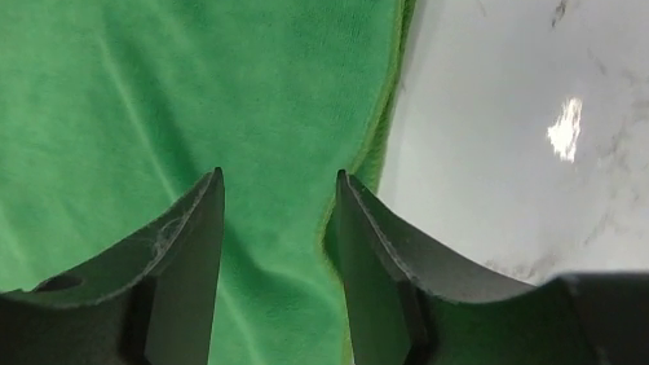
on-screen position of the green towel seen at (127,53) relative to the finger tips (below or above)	above
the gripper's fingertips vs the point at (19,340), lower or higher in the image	higher
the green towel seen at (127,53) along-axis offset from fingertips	4.4 inches
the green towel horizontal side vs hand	left
